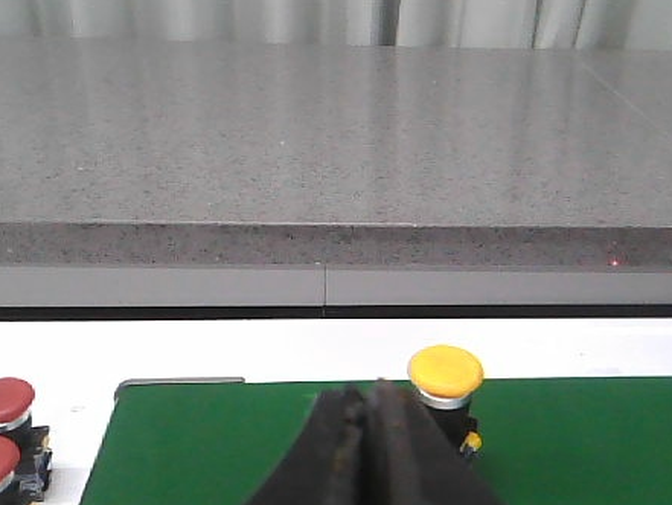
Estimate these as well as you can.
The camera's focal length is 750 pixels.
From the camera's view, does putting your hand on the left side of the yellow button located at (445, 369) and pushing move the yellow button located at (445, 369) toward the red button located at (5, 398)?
no

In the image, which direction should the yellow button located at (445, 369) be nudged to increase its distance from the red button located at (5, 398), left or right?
right

